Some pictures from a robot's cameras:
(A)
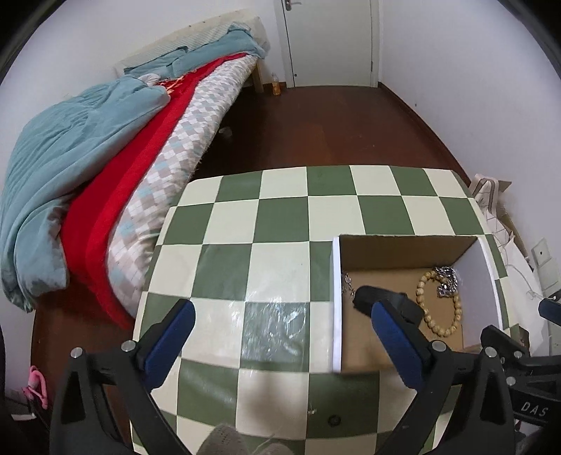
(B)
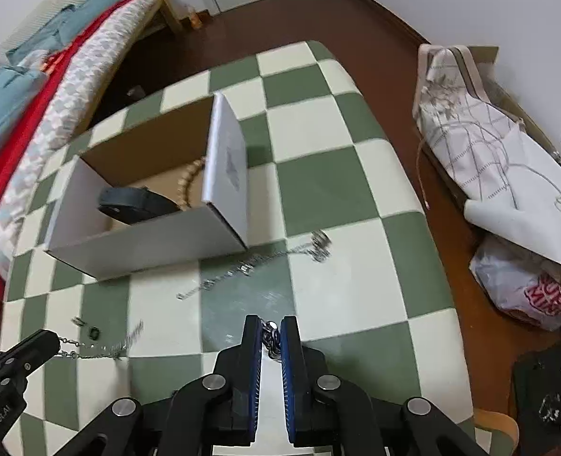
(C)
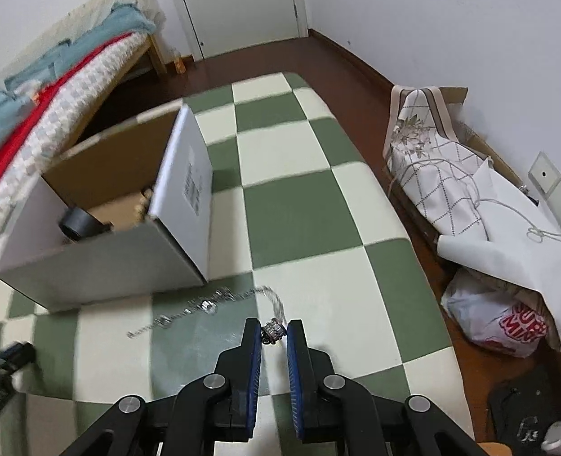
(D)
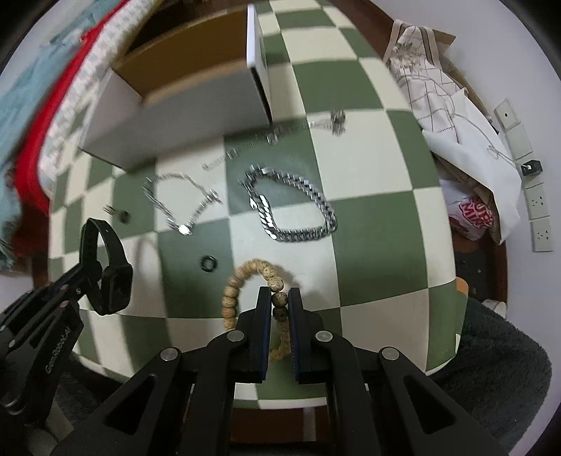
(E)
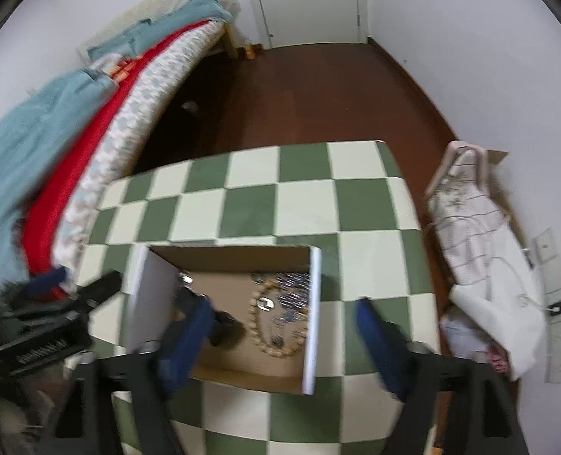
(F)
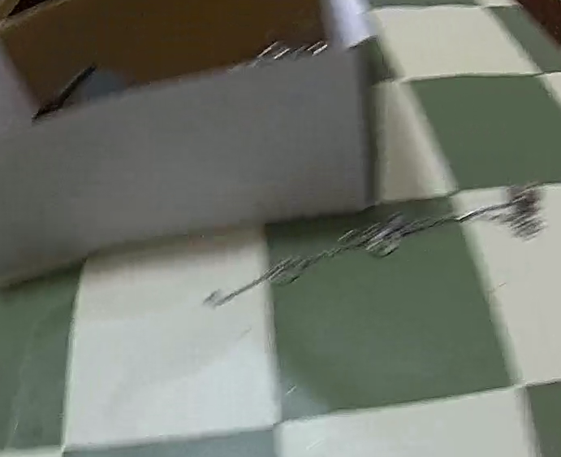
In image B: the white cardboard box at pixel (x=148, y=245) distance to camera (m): 0.212
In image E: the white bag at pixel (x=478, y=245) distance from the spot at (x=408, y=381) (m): 0.606
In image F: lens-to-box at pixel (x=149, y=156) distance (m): 0.163
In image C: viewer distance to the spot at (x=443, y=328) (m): 0.139
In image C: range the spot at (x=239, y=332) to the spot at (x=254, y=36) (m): 2.349
